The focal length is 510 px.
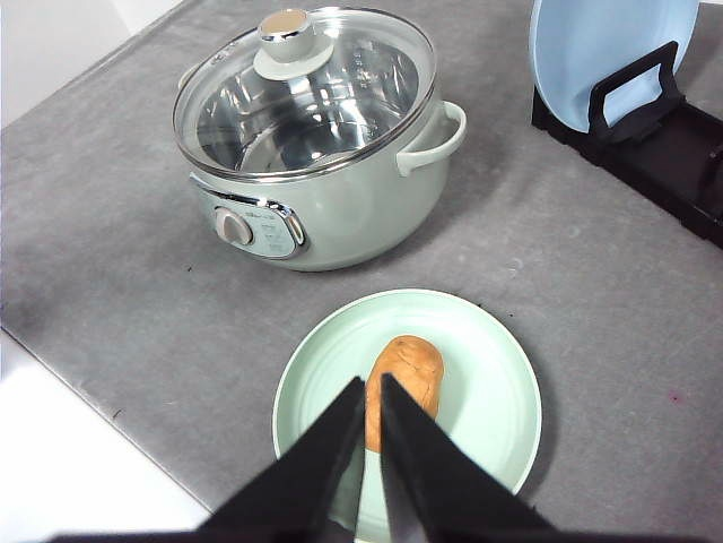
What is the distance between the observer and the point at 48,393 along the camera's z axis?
47.2cm

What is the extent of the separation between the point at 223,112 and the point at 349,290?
8.30 inches

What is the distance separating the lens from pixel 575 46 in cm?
49.3

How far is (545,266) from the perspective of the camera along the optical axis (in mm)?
457

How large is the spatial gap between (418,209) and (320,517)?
39.8 centimetres

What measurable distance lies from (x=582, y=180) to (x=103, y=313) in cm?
49.7

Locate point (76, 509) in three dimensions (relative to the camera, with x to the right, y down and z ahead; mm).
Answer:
(-232, 188, 402)

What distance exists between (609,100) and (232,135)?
373 mm

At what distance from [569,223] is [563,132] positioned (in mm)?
114

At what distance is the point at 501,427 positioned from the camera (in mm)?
373

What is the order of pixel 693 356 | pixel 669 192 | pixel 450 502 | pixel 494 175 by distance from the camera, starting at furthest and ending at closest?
1. pixel 494 175
2. pixel 669 192
3. pixel 693 356
4. pixel 450 502

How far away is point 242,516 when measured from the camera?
0.227ft

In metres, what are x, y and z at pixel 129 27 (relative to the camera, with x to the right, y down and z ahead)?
(-0.410, -0.410, 0.870)

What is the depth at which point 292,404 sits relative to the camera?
402 mm

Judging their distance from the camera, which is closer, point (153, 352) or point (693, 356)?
point (693, 356)

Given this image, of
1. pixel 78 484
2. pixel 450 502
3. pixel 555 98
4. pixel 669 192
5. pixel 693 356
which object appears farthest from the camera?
pixel 555 98

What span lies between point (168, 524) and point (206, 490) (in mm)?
34

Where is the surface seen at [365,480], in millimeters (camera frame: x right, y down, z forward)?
(-4, 152, 372)

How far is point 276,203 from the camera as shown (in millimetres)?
400

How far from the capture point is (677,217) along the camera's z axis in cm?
46.0

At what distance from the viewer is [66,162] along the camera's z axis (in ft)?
2.255

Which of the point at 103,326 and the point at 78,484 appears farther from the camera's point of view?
the point at 103,326
